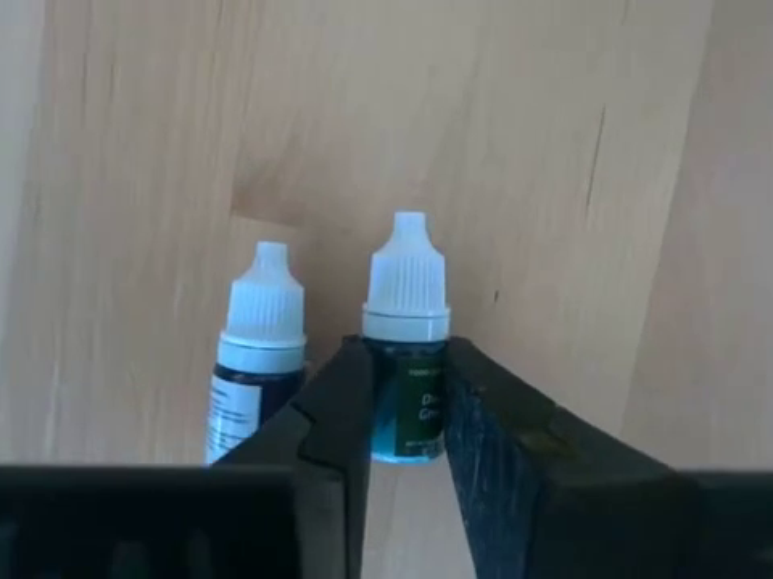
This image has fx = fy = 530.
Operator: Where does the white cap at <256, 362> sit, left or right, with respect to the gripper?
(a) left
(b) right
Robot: a
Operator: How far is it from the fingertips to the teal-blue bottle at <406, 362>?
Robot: 1.4 centimeters
